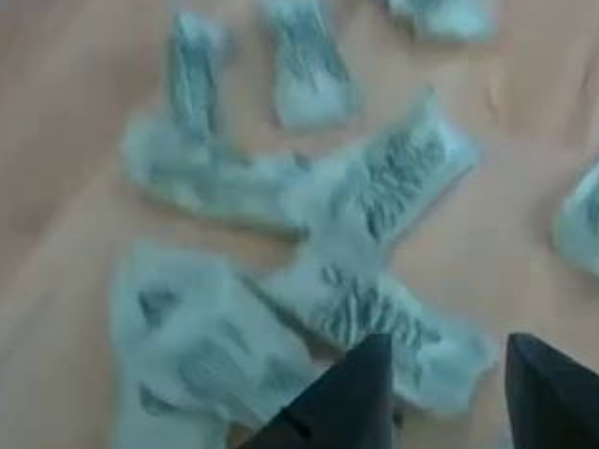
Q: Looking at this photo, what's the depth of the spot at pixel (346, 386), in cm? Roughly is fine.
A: The spot at pixel (346, 386) lies at roughly 8 centimeters from the camera.
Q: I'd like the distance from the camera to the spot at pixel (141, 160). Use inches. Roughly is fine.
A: From the lens, the spot at pixel (141, 160) is about 7 inches away.
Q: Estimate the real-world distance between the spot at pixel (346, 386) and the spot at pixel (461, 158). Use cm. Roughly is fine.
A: The distance of the spot at pixel (346, 386) from the spot at pixel (461, 158) is about 11 centimeters.
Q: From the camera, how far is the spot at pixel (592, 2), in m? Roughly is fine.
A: Along the camera's viewing axis, the spot at pixel (592, 2) is 0.21 meters out.
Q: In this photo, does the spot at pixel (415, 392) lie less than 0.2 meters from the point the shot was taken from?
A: Yes
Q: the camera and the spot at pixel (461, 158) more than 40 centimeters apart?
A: No
